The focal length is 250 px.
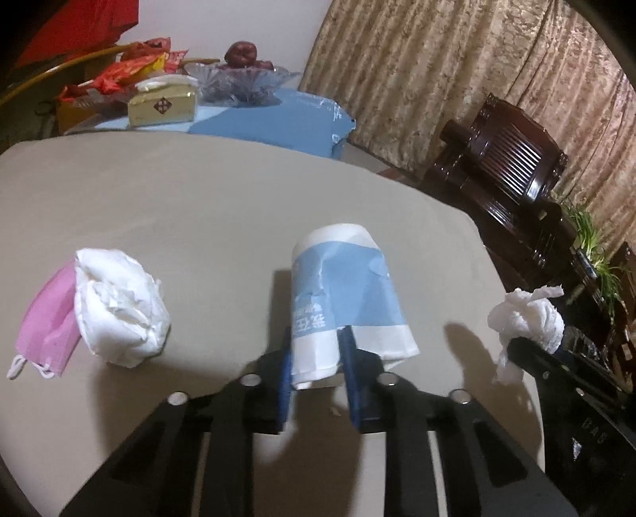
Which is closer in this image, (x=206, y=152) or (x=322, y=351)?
(x=322, y=351)

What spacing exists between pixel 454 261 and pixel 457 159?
1022 millimetres

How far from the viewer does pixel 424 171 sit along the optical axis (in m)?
1.73

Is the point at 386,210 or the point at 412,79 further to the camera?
the point at 412,79

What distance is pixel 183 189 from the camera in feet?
0.63

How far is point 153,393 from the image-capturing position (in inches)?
3.59

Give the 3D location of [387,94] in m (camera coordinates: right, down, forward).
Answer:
(0.559, -1.416, 1.524)

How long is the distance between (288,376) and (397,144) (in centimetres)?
208.0

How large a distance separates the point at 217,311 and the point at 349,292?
77 millimetres

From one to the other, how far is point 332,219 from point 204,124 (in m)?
0.28

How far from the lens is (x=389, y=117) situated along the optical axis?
1637mm

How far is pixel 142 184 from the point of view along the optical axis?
18.4 centimetres

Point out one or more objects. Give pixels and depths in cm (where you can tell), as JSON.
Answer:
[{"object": "flattened paper cup", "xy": [344, 290], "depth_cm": 11.4}, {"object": "beige table", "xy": [199, 191], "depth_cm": 19.7}, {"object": "crumpled tissue wad", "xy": [119, 306], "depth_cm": 7.7}, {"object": "pink face mask", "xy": [50, 318]}]

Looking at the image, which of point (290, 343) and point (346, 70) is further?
point (346, 70)

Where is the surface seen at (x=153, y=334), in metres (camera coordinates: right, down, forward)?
(-0.077, 0.030, 0.093)

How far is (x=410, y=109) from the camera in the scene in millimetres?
1512

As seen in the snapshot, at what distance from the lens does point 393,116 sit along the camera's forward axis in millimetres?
1618

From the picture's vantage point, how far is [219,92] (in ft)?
1.23
